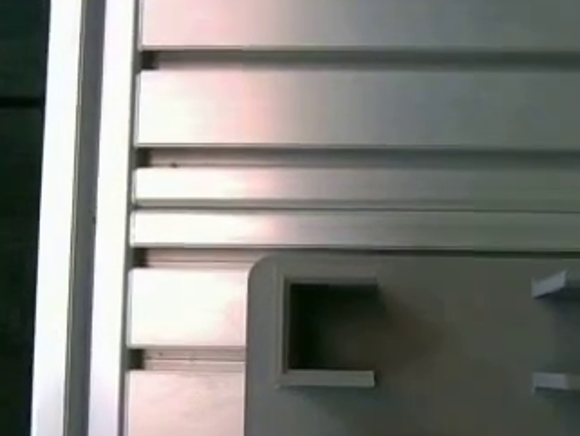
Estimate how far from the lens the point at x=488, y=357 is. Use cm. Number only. 26.1
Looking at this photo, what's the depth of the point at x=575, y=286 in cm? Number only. 22.9
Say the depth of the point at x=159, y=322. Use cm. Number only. 28.0
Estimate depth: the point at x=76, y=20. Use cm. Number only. 30.4
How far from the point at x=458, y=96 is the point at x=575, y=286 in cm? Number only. 9.4
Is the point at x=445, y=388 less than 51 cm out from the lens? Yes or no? Yes
